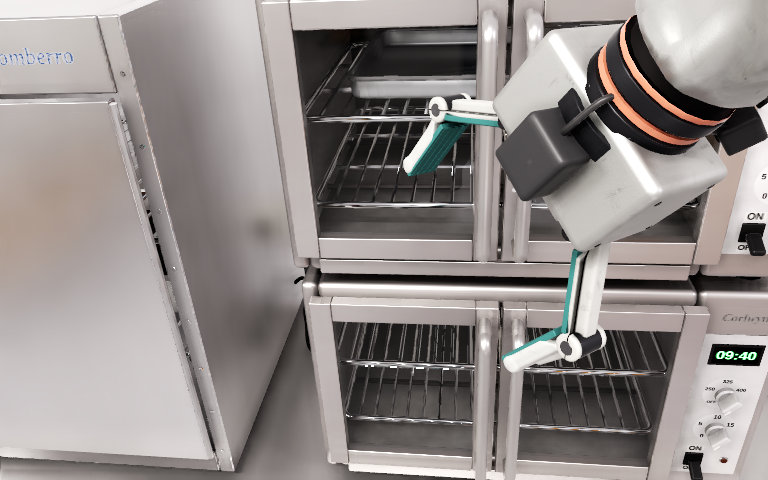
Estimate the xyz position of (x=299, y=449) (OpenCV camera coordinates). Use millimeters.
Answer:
(-127, 315, 937)

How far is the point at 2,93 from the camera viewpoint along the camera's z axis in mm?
628

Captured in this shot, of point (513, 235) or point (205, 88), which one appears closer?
point (513, 235)

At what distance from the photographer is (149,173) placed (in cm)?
65.5

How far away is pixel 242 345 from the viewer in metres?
0.909

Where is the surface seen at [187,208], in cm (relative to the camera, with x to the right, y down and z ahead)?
(-22.8, -3.7, 72.3)

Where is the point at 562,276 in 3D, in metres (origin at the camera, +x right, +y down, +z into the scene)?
(0.192, 0.039, 0.671)

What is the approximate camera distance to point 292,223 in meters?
0.689

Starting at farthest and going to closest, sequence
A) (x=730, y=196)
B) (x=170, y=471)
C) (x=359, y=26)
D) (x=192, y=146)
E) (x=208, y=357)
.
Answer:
(x=170, y=471) > (x=208, y=357) > (x=192, y=146) > (x=730, y=196) > (x=359, y=26)

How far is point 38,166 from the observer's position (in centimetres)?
64.8

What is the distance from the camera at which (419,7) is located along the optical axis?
0.541m

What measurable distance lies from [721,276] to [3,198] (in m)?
0.794

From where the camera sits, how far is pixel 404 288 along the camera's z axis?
0.717 meters

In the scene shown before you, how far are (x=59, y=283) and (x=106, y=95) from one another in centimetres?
48.8

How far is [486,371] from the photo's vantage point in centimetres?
68.5

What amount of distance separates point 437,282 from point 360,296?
91 mm

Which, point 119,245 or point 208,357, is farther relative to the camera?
point 208,357

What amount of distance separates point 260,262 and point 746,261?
664 millimetres

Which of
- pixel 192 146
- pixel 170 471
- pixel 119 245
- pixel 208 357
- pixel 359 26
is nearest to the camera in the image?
pixel 359 26

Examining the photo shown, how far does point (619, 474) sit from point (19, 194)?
788mm

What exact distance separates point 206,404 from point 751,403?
67.6cm

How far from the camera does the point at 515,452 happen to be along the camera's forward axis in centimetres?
74.4

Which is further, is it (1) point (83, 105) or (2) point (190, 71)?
(2) point (190, 71)
